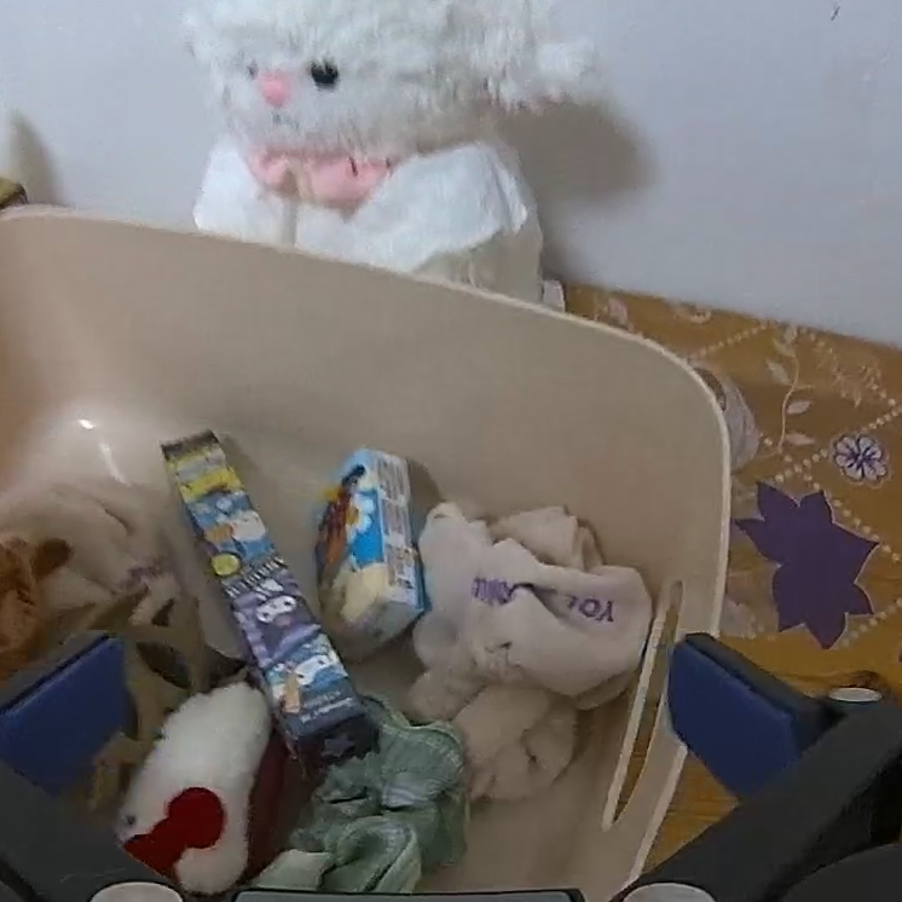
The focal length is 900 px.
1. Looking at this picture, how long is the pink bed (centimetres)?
Not in view
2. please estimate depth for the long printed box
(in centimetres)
29.2
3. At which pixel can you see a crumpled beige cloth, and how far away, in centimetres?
537,626, 26.3 cm
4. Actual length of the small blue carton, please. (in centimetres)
7.2
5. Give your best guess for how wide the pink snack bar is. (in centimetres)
Not in view
